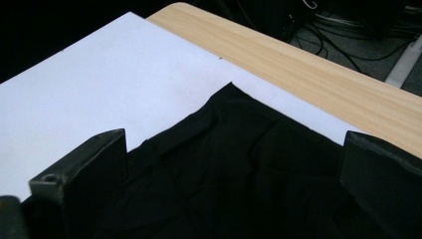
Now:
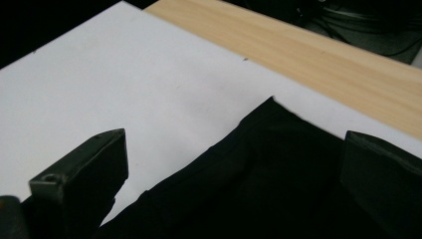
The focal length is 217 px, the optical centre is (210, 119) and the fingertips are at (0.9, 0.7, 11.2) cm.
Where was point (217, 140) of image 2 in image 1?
[195, 111]
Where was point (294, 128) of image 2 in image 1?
[243, 102]
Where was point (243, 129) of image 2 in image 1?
[210, 102]
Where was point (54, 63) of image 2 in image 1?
[78, 59]
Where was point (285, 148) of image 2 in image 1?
[236, 114]
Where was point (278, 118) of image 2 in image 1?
[233, 95]
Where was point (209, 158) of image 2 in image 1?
[188, 121]
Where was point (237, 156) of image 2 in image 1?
[205, 119]
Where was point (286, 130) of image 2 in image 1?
[238, 103]
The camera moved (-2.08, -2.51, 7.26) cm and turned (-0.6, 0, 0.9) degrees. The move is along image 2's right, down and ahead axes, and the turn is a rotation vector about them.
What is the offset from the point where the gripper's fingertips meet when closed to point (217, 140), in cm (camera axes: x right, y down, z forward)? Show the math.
Match in image 1: (195, 111)
Lens distortion: small
Corrected for the turn = (195, 111) rotated by (0.6, 0, -0.9) degrees = (195, 109)
Shift in y = 109 − 140 = -31 px
Pixels from centre = 109 − 119 = -10 px
Depth = (focal length × move down − pixels from centre × move ahead) ÷ shift = (217 × (-2.51) − (-10) × 7.26) ÷ (-31) = (-544.67 − (-72.6)) ÷ (-31) = -472.07 ÷ (-31) = 15.2 cm
Right of the camera = (x − centre x) × depth ÷ focal length = (217 − 210) × 15.2 ÷ 217 = 0.5 cm
Down from the camera = (y − centre y) × depth ÷ focal length = (140 − 119) × 15.2 ÷ 217 = 1.5 cm
From the fingertips = (right, down, depth) − fingertips = (0.5, 1.5, 15.2) − (0.9, 0.7, 11.2) = (-0.4, 0.8, 4.0) cm
Would the fingertips close on that exact spot? no
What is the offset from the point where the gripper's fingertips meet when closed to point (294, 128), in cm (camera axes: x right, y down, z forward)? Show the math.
Match in image 1: (243, 102)
Lens distortion: small
Corrected for the turn = (243, 102) rotated by (0.6, 0, -0.9) degrees = (243, 99)
Shift in x = 243 − 294 = -51 px
Pixels from centre = 243 − 210 = 33 px
Depth = (focal length × move right − pixels from centre × move ahead) ÷ shift = (217 × (-2.08) − 33 × 7.26) ÷ (-51) = (-451.36 − 239.58) ÷ (-51) = -690.94 ÷ (-51) = 13.5 cm
Right of the camera = (x − centre x) × depth ÷ focal length = (294 − 210) × 13.5 ÷ 217 = 5.2 cm
Down from the camera = (y − centre y) × depth ÷ focal length = (128 − 119) × 13.5 ÷ 217 = 0.6 cm
From the fingertips = (right, down, depth) − fingertips = (5.2, 0.6, 13.5) − (0.9, 0.7, 11.2) = (4.3, -0.1, 2.3) cm
Would the fingertips close on that exact spot? no
